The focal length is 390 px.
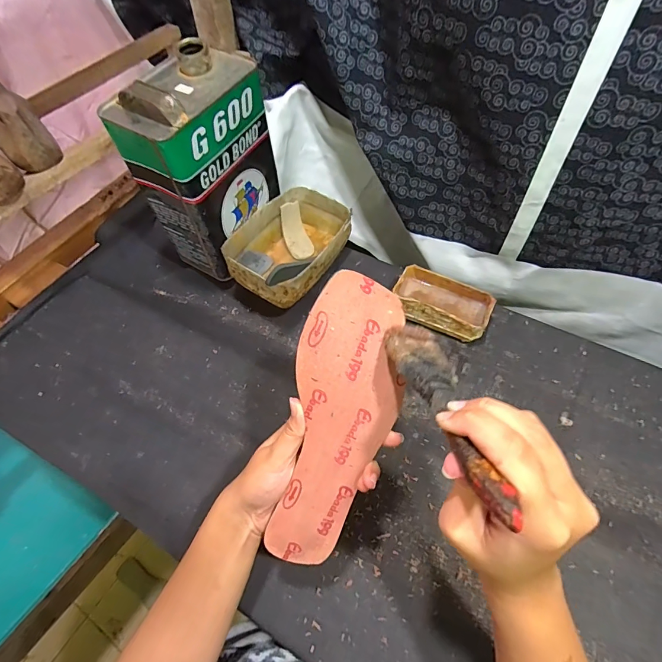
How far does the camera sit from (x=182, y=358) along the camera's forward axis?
520mm

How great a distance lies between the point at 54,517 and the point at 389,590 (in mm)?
604

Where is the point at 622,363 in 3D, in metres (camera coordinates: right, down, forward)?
(0.370, 0.042, 0.493)

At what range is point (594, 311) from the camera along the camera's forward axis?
70.7 cm

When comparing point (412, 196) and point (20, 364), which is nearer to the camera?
point (20, 364)

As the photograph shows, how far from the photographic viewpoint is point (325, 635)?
356 millimetres

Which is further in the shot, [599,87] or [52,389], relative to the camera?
[52,389]

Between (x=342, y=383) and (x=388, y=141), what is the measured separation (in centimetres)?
48.0

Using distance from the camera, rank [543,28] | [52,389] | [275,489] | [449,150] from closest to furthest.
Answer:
[275,489] → [543,28] → [52,389] → [449,150]

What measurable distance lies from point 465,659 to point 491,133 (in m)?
0.591

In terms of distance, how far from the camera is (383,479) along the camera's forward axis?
1.413 feet

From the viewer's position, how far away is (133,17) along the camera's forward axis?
0.738 metres

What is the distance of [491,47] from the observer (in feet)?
1.471

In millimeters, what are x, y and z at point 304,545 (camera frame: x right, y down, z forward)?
(-22, 177, 319)

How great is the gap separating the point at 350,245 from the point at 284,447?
0.623 m

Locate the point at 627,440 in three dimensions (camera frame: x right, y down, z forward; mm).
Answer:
(346, 128, 453)

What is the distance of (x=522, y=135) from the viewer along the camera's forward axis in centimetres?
49.7

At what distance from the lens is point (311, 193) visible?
605 mm

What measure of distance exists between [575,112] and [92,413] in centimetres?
68.9

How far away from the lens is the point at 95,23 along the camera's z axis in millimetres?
798

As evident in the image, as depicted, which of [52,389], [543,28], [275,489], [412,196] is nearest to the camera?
[275,489]

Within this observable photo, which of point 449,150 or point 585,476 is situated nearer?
point 585,476

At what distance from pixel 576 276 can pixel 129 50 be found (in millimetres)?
835
